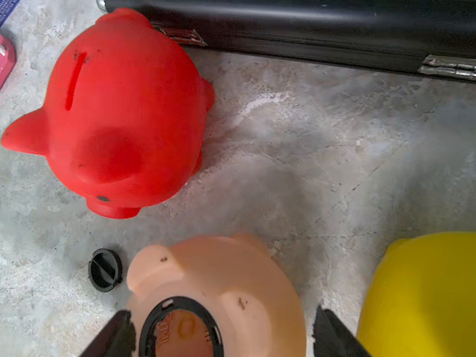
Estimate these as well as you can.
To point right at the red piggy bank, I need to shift 5.5 centimetres to the left and 3.1 centimetres up.
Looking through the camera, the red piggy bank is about 15.9 centimetres away.
